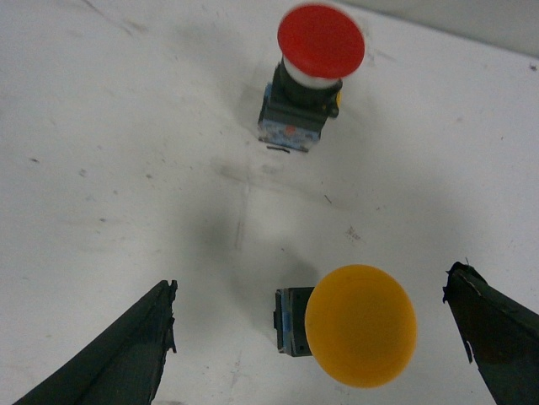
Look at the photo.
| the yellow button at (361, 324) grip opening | 3.7 cm |
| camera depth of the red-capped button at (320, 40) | 14.3 cm |
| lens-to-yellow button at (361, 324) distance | 10.7 cm |
